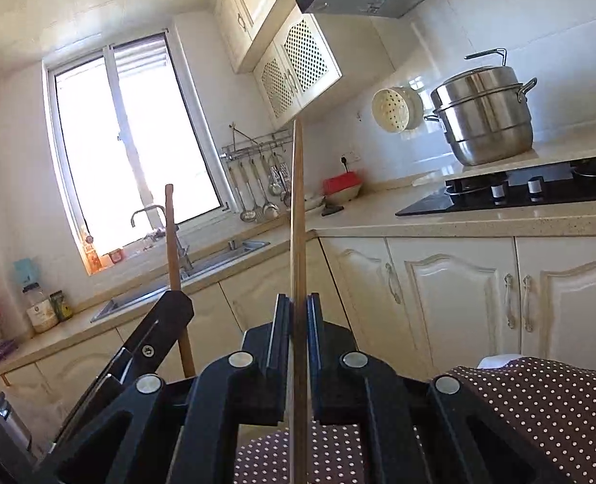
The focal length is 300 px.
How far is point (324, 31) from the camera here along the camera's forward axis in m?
0.994

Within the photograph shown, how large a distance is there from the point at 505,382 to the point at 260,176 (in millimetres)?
1595

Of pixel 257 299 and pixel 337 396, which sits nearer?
pixel 337 396

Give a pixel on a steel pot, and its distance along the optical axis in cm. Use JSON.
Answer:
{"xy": [483, 119], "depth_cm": 60.4}

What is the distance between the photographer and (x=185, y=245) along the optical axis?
1473 mm

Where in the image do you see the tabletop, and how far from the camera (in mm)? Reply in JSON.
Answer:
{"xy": [512, 219], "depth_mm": 452}

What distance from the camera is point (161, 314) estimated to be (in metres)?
0.123

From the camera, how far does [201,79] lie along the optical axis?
1524mm

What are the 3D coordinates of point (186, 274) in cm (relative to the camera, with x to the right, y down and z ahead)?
(-52.1, 15.6, 131.9)

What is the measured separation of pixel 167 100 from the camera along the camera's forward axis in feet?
5.078

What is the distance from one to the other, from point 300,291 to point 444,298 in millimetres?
716

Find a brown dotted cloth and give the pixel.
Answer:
(585, 421)

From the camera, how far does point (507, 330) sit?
0.542 m

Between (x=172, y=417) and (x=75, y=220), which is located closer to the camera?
(x=172, y=417)

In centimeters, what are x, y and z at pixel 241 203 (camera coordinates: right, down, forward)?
(-31.8, -21.7, 164.1)

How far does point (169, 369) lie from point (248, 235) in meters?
0.868

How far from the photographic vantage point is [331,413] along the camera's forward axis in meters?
0.067

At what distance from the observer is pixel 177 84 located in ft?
5.114

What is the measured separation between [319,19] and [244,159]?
2.923 feet

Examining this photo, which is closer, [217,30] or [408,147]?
[408,147]
